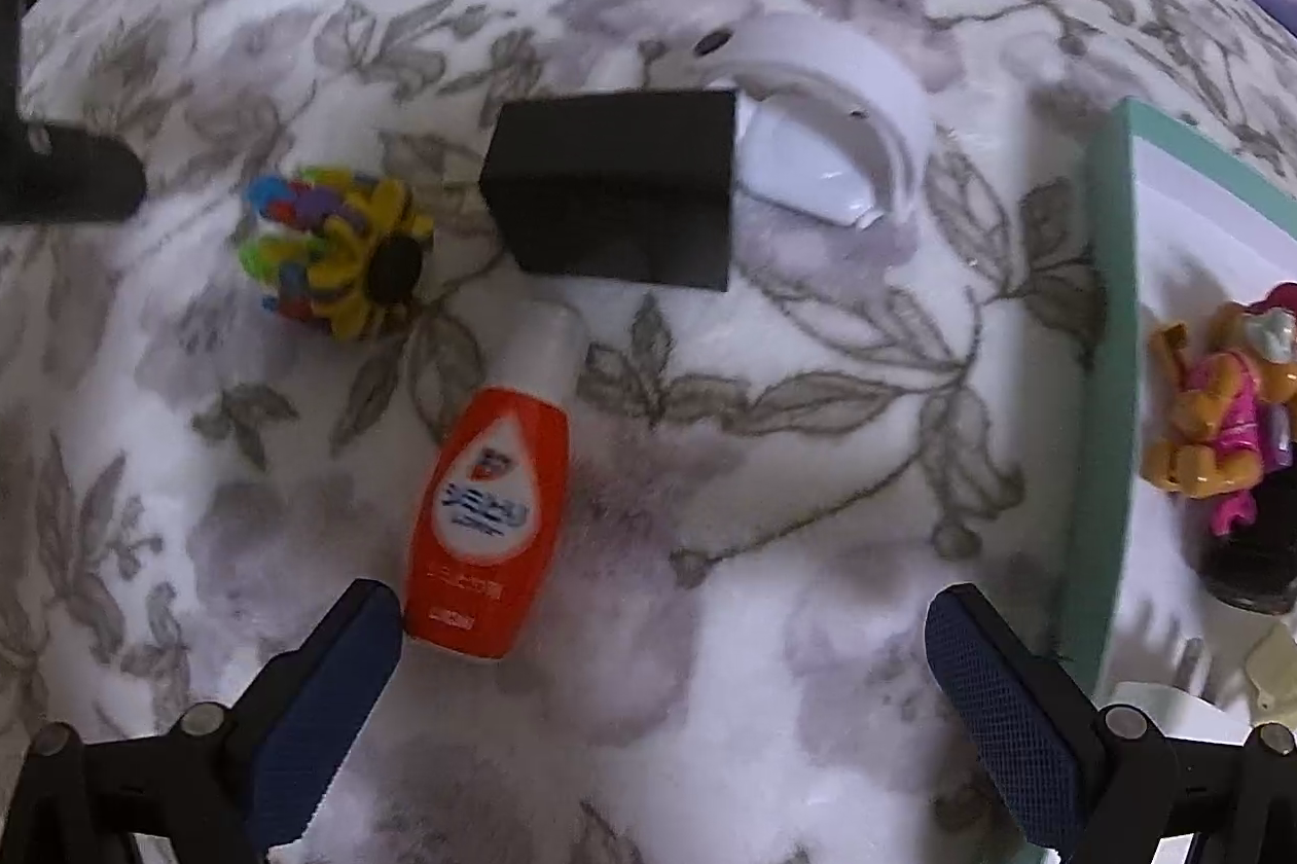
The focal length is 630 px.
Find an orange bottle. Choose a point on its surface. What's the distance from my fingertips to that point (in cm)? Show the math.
Where the fingertips would meet: at (663, 574), depth: about 12.9 cm
Orange bottle: at (490, 512), depth: about 11.4 cm
Forward = object depth - fingertip depth = 11.4 - 12.9 = -1.5 cm
Right of the fingertips: about -3.2 cm
Down from the fingertips: about -1.6 cm
Total distance = sqrt(forward^2 + right^2 + down^2) = sqrt((-1.5)^2 + (-3.2)^2 + (-1.6)^2) = 3.9 cm
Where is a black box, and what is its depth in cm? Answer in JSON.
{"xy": [598, 183], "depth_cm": 11.3}
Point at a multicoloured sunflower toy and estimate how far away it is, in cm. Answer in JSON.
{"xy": [347, 276], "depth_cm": 12.0}
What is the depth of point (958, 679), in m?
0.092
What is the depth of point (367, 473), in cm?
13.5
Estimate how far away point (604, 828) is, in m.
0.111
